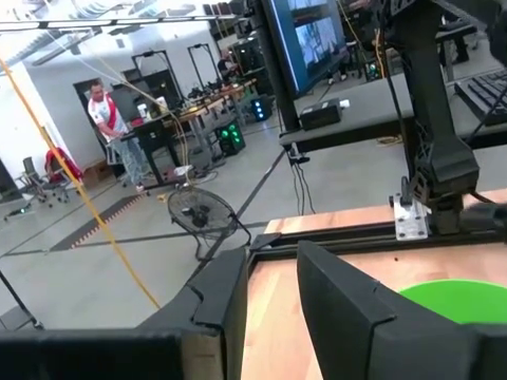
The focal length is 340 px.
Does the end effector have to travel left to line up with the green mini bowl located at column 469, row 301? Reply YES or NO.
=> NO.
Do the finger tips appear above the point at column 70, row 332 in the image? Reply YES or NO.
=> YES.
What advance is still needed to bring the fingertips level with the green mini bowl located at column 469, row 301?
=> It's 10.9 cm.
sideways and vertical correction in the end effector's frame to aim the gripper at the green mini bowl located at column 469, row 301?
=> Go 15.9 cm to the right and 10.2 cm down.
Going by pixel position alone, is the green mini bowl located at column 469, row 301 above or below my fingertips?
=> The green mini bowl located at column 469, row 301 appears below the fingertips in the shot.
